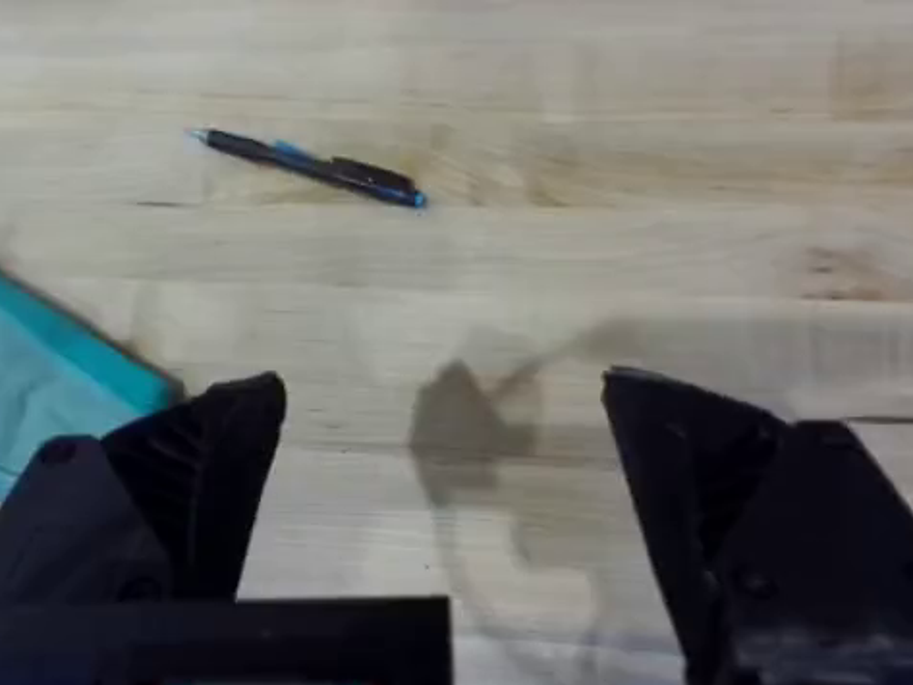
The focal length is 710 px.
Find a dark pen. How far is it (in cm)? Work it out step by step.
Position in the image: (342, 172)
Edge pixels: (200, 129), (426, 198)
Size in the image = sqrt((426 - 200)^2 + (198 - 129)^2) = 236 px
Real size ≈ 13.8 cm
Distance from the camera = focal length * real size / size in the image = 710 * 13.8 / 236 = 41.5 cm
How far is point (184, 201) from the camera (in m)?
0.408
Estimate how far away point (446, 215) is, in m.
0.382
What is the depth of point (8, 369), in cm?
35.3
